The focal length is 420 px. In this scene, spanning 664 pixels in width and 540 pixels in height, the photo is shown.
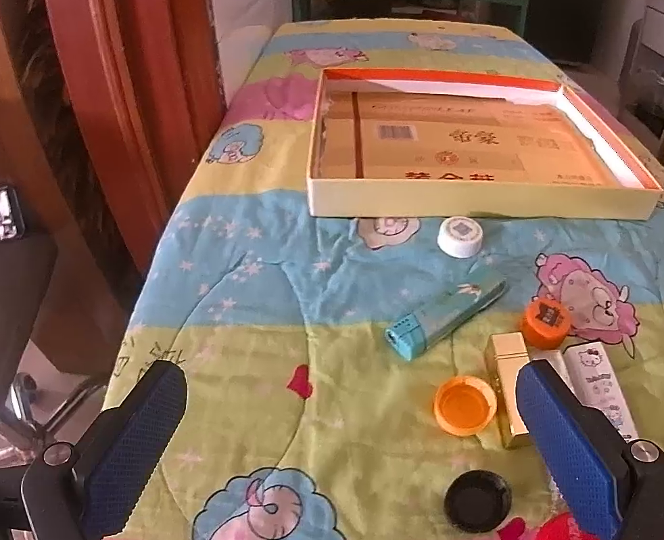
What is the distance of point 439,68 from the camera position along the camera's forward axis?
0.53 m

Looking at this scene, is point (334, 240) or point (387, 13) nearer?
point (334, 240)

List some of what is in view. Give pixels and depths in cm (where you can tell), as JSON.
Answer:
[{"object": "closed orange cap", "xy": [546, 321], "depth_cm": 21.6}, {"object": "shallow cardboard-lined box", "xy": [484, 204], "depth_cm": 28.9}, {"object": "white cap", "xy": [460, 237], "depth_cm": 26.7}, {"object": "black cap", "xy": [477, 501], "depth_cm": 15.9}, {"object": "gold lighter", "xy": [511, 391]}, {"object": "teal lighter", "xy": [443, 317], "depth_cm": 22.7}]

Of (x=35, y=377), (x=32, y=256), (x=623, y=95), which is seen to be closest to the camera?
(x=32, y=256)

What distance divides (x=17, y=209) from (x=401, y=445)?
0.54 m

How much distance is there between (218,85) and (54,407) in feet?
2.43

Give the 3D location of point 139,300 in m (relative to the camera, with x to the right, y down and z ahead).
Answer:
(-0.128, 0.022, 0.258)

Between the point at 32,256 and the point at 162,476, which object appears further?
the point at 32,256

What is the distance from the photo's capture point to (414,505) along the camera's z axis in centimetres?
16.6

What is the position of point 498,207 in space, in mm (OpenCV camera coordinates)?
(123, -46, 290)

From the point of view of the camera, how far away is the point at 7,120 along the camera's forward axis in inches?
14.22

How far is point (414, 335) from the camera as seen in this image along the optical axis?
8.66 inches

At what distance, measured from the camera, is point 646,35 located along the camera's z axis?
1140 millimetres

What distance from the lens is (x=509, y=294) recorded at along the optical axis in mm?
246

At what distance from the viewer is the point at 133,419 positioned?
8.3 centimetres

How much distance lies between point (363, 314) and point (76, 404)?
0.71 meters

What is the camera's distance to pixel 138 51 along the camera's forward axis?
1.055ft

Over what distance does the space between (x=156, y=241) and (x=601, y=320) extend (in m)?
0.47
